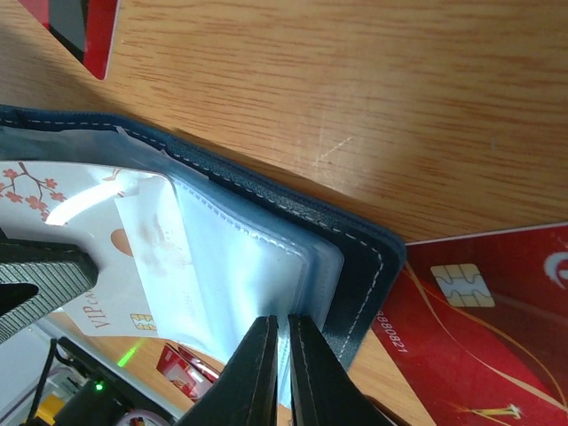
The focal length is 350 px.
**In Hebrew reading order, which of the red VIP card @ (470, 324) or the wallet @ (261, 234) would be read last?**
The wallet

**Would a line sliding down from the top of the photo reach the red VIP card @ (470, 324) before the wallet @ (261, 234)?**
No

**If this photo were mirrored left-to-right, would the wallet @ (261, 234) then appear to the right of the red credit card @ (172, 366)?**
No

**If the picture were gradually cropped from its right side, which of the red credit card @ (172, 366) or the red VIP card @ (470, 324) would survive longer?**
The red credit card

